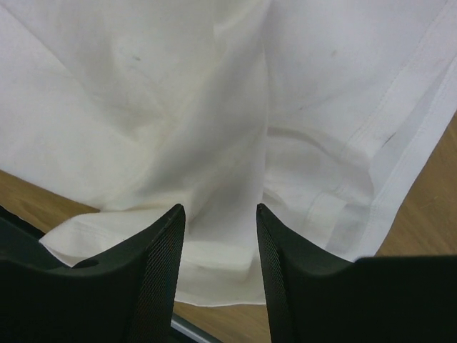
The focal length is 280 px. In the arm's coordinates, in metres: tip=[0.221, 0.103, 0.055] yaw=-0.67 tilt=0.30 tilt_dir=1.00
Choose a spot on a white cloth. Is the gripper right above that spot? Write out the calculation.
White cloth: at (310, 108)
Where the gripper would land: (220, 188)
Error right in the picture ≈ 0.051 m
Error up in the picture ≈ 0.042 m
Picture right, in the arm's axes = (cos(yaw), sin(yaw)) = (cos(-0.67), sin(-0.67)) = (0.784, -0.621)
Picture up, in the arm's axes = (-sin(yaw), cos(yaw)) = (0.621, 0.784)
Move = error right × picture right + error up × picture up = 0.051 × (0.784, -0.621) + 0.042 × (0.621, 0.784) = (0.066, 0.001) m
New position = tip + move = (0.221, 0.103) + (0.066, 0.001) = (0.287, 0.104) m
Length of the move = √(0.066² + 0.001²) = 0.066 m
Lined up (within 0.02 m)? 0.066 ≥ 0.02, so no
